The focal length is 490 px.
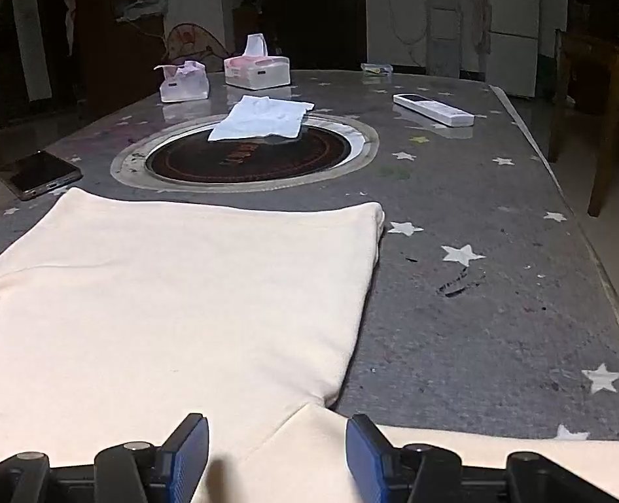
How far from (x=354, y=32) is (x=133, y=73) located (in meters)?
2.178

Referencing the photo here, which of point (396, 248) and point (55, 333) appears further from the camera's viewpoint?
point (396, 248)

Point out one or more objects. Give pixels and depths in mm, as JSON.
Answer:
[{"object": "round inset", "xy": [244, 156], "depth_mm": 539}, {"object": "table", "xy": [506, 273], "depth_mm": 308}]

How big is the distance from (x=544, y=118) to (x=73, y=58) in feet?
13.269

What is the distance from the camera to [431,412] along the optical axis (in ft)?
0.680

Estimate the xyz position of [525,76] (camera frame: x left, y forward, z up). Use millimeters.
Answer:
(-1993, 3985, 1651)

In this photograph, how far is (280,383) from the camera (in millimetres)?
214

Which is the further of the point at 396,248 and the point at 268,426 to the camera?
the point at 396,248

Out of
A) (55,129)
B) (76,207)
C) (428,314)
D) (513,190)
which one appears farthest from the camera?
(55,129)

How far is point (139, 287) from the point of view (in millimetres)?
290

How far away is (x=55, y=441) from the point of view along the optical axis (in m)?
0.182

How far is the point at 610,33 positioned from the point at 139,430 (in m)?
4.572

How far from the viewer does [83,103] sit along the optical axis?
3998 millimetres

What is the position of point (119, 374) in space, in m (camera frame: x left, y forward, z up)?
(0.094, 0.223, -0.060)

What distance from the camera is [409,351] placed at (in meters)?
0.245

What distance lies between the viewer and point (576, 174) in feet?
7.995

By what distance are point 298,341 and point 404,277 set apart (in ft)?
0.317

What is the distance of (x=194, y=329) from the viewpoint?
253 mm
